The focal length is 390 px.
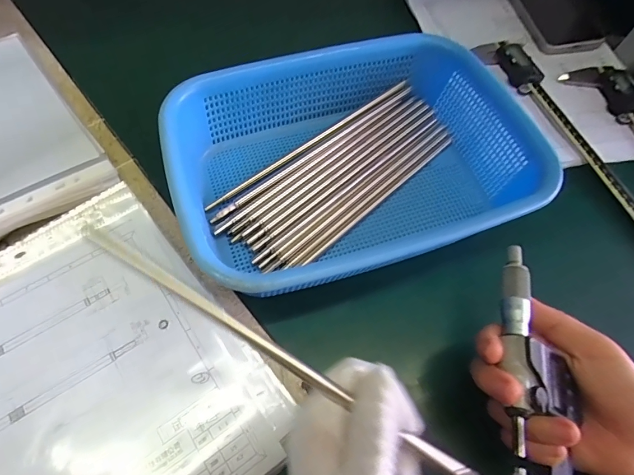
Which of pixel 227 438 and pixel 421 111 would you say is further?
pixel 421 111

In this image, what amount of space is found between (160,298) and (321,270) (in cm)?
12.4

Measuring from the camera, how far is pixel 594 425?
25.3cm

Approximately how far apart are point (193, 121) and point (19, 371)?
0.230 meters

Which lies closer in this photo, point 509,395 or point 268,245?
point 509,395

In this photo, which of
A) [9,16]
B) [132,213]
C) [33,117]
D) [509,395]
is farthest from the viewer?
[9,16]

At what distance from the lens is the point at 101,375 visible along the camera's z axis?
0.256 m

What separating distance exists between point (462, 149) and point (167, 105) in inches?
10.94

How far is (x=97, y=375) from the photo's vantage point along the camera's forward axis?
0.838ft

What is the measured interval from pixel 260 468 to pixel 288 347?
0.086m

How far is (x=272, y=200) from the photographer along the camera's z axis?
1.130 ft

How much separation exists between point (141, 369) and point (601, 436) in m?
0.294

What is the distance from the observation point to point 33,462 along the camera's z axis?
22.8 centimetres

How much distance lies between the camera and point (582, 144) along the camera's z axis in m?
0.416

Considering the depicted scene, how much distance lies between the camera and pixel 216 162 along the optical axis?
38.0 cm

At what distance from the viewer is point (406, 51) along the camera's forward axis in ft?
1.242

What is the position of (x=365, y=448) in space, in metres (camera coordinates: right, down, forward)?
(0.021, 0.094, 0.177)

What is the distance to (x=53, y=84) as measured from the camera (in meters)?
0.385

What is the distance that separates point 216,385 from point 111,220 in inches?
6.23

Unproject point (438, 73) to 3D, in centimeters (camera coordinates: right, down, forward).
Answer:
(11.7, -16.0, 39.3)

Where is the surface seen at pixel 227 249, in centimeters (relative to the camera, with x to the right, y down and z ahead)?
(-7.9, 1.0, 33.3)

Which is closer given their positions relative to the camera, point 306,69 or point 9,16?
point 306,69

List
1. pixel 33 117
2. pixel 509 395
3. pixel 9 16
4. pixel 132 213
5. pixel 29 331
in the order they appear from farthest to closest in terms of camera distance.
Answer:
pixel 9 16 → pixel 33 117 → pixel 132 213 → pixel 29 331 → pixel 509 395
